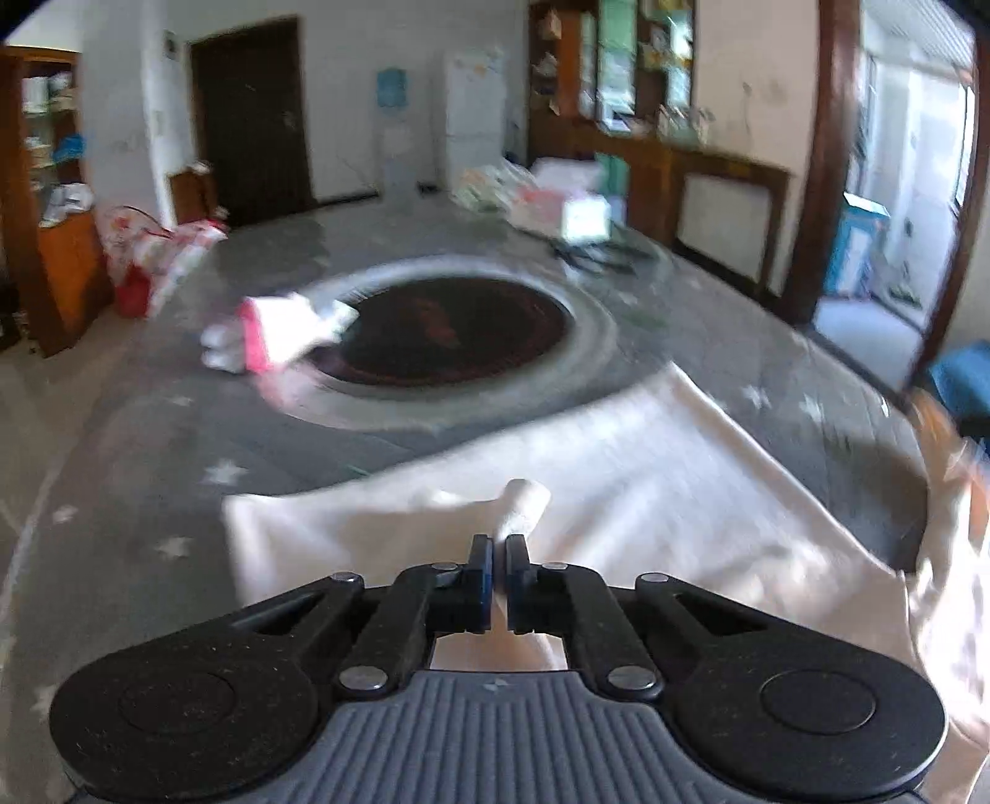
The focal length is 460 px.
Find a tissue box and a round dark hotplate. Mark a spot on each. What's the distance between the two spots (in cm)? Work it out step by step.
Tissue box: at (548, 213), depth ≈ 56.0 cm
Round dark hotplate: at (424, 333), depth ≈ 37.9 cm
Gap across the image ≈ 24.5 cm
Depth gap = 56.0 - 37.9 = 18.1 cm
Total distance = √(gap across the image² + depth gap²) = √(24.5² + 18.1²) = 30.5 cm
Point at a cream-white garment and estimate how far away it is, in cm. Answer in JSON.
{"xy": [641, 481], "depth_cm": 23.3}
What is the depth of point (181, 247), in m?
2.08
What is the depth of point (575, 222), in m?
0.55
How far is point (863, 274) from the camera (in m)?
2.26
